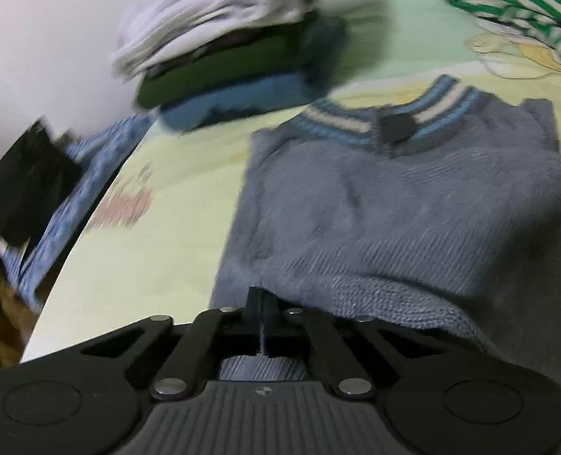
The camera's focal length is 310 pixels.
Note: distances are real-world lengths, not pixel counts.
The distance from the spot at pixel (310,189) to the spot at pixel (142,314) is 0.15 meters.
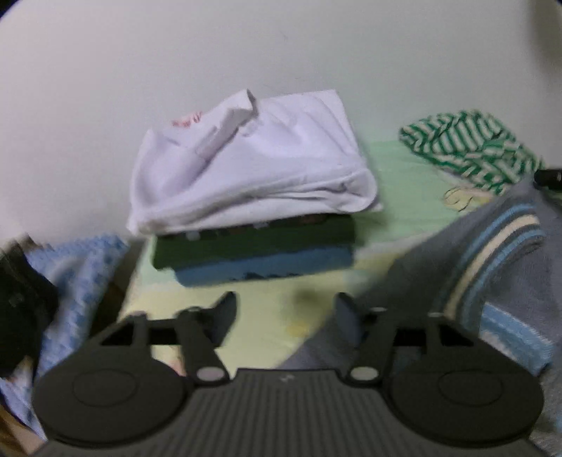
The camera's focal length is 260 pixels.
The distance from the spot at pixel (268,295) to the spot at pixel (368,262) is 0.12 meters.
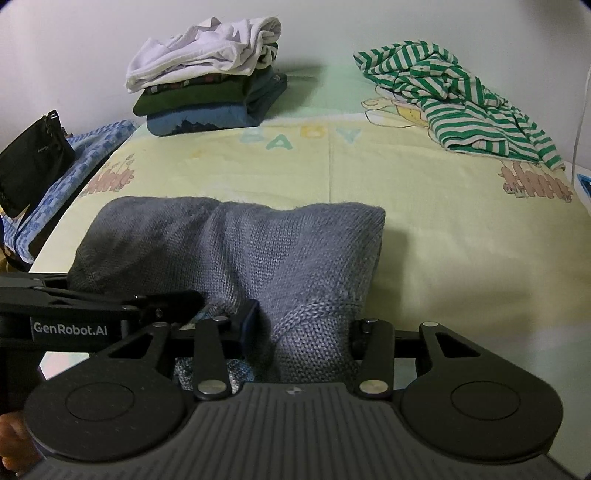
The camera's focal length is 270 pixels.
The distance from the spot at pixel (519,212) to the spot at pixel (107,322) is 0.35 meters.
